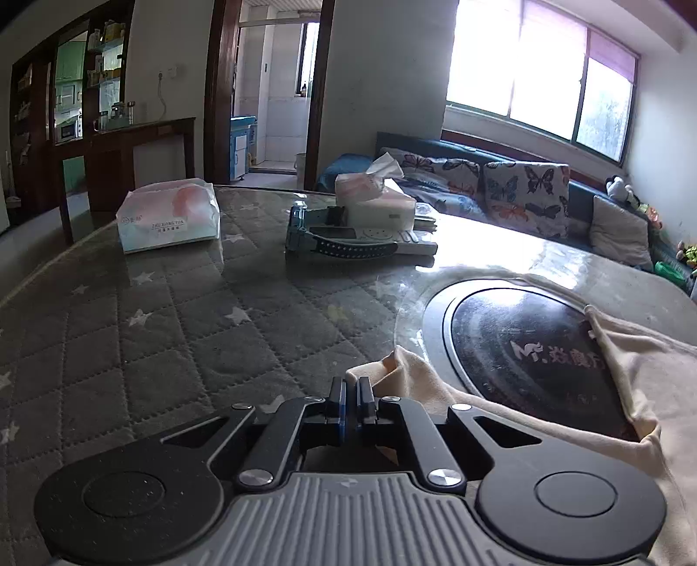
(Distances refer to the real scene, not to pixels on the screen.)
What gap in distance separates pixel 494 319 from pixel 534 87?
299.8cm

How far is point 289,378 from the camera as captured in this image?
0.197 meters

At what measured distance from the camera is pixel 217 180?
215.6cm

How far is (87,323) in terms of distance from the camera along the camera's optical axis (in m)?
0.207

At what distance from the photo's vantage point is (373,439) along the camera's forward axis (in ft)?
0.332

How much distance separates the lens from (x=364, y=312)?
10.39 inches

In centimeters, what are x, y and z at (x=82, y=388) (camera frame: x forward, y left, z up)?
(15.7, 18.0, -5.4)

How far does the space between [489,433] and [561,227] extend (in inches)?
84.02

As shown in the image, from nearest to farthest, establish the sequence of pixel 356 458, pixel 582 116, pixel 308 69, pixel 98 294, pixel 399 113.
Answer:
pixel 356 458
pixel 98 294
pixel 399 113
pixel 582 116
pixel 308 69

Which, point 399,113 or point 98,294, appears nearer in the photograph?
point 98,294

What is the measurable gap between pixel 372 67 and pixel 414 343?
203.7 cm

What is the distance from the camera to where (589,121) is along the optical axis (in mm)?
2023

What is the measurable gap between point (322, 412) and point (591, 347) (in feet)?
0.979

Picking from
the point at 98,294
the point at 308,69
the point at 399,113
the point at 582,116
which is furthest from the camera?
the point at 308,69

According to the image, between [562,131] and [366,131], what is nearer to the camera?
[366,131]

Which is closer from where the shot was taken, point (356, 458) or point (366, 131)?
point (356, 458)

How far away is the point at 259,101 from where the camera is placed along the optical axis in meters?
3.420

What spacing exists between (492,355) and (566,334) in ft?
0.376

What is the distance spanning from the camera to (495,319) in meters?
0.282

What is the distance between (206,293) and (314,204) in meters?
0.269

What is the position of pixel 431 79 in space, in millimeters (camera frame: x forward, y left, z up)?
(1604, -509, 1431)

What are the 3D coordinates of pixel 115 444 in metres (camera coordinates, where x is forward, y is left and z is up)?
(0.133, 0.131, -0.076)

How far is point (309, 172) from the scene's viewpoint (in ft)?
6.656
